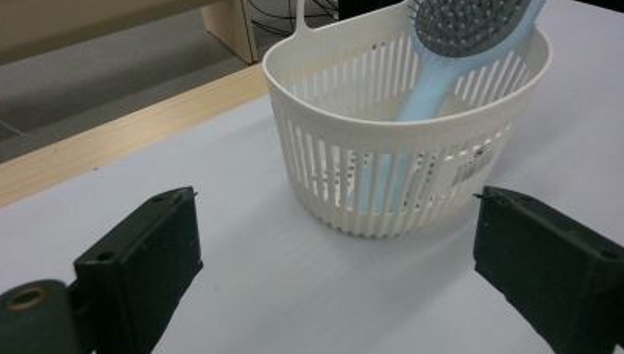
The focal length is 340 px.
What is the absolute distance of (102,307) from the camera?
64 millimetres

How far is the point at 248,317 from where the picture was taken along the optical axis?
195 mm

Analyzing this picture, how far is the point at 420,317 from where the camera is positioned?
0.191 metres

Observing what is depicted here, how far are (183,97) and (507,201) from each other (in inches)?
15.26

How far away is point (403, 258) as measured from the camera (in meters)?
0.216

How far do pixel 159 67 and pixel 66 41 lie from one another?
1.801ft

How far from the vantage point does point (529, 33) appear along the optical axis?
20.0 cm

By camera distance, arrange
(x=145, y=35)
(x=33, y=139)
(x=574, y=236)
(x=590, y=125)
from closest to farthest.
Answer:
(x=574, y=236), (x=590, y=125), (x=33, y=139), (x=145, y=35)

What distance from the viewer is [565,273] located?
6.1cm

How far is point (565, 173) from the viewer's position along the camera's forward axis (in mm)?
258

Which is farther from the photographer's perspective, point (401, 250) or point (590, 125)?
point (590, 125)

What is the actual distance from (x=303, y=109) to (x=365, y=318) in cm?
12.2

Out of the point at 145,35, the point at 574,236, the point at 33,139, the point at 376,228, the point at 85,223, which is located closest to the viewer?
the point at 574,236

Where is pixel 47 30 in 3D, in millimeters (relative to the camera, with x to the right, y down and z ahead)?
(-963, -534, 1223)

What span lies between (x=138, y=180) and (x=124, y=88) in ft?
5.520

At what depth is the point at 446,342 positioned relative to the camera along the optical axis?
0.181 metres

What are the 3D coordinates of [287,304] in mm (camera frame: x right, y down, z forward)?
(-14, 76, 199)

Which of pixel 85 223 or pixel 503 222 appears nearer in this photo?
pixel 503 222

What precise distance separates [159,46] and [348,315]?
218.7 centimetres

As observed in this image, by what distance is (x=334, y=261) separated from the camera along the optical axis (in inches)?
8.56

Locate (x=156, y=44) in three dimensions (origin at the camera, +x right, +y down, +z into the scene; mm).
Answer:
(-921, -786, 2000)

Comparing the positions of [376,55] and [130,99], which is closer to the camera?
[376,55]

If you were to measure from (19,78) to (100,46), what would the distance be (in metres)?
0.454
